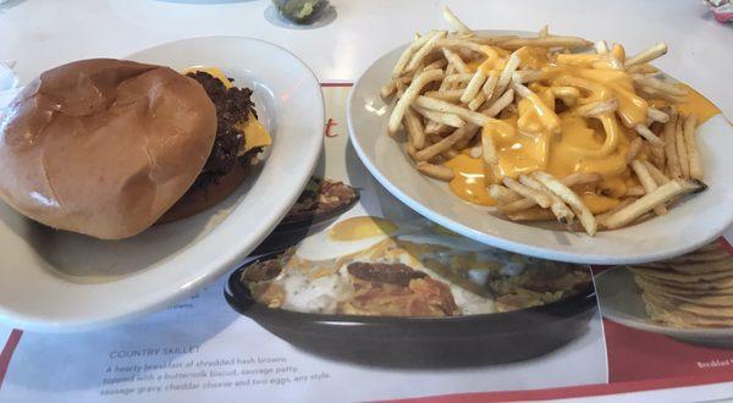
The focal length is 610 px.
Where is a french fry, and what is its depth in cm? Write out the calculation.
Location: (652, 200)
Endpoints: (605, 224), (699, 181)
Size in pixels = √((699 − 605)² + (224 − 181)²) = 103 px
Real size ≈ 5.6 cm
Depth = focal length × real size / size in pixels = 610 × 5.6 / 103 = 33.2 cm
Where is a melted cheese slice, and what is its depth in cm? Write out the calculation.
Location: (243, 126)
Endpoints: (203, 66), (263, 145)
Size in pixels = √((263 − 203)² + (145 − 66)²) = 99 px
Real size ≈ 6.5 cm
Depth = focal length × real size / size in pixels = 610 × 6.5 / 99 = 40.1 cm
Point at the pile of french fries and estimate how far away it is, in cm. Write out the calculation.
Location: (485, 98)
Endpoints: (390, 81), (700, 174)
Size in pixels = √((700 − 390)² + (174 − 81)²) = 324 px
Real size ≈ 19.9 cm
Depth = focal length × real size / size in pixels = 610 × 19.9 / 324 = 37.5 cm
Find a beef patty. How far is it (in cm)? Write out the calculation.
Location: (225, 127)
Endpoints: (222, 175), (230, 78)
Size in pixels = √((230 − 222)² + (175 − 78)²) = 97 px
Real size ≈ 6.1 cm
Depth = focal length × real size / size in pixels = 610 × 6.1 / 97 = 38.4 cm
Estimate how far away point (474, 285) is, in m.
0.353
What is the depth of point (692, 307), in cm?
33.8
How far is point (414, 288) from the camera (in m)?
0.351
